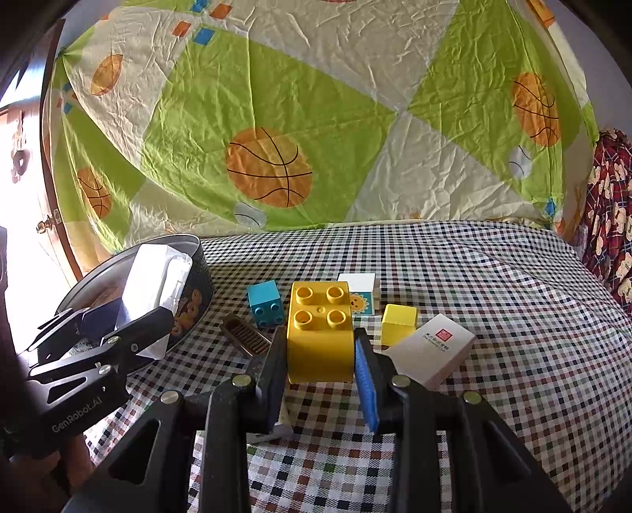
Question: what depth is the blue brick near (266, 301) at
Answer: 9.0 in

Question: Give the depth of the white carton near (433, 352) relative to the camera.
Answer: 6.0 in

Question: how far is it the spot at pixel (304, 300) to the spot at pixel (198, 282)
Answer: 7.7 in

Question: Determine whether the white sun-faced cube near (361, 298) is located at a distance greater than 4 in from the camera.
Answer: Yes

